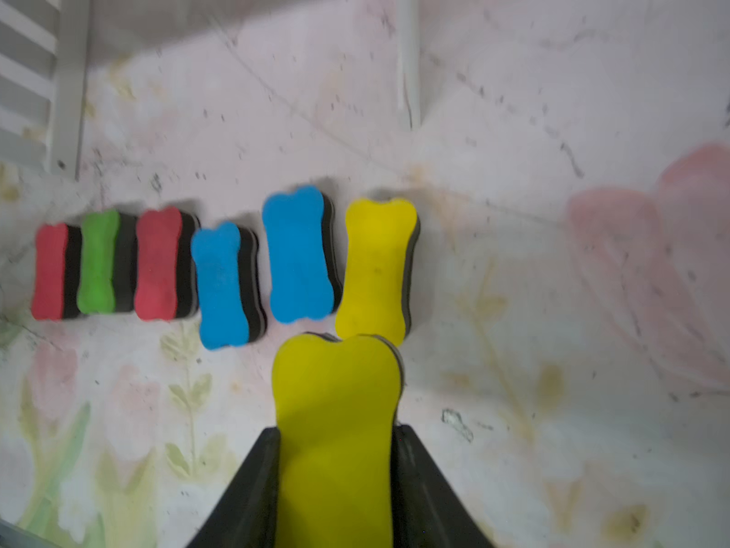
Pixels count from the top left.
spatial distance the spot at pixel column 294, row 502 to the spot at pixel column 288, row 126 (inches)	7
the spot at pixel column 288, row 126 range from camera (inches)	8
more distant of the spot at pixel column 310, row 521 / the spot at pixel column 406, row 185	spot at pixel column 406, row 185
the spot at pixel column 294, row 502 distance to camera (inches)	3
estimated 3D distance, the spot at pixel column 116, row 439 to the spot at pixel column 388, row 228 (inches)	10
3D distance between the spot at pixel column 310, row 521 and the spot at pixel column 406, row 185 (inches)	6
the spot at pixel column 116, row 439 minus the spot at pixel column 522, row 274 depth (inches)	2
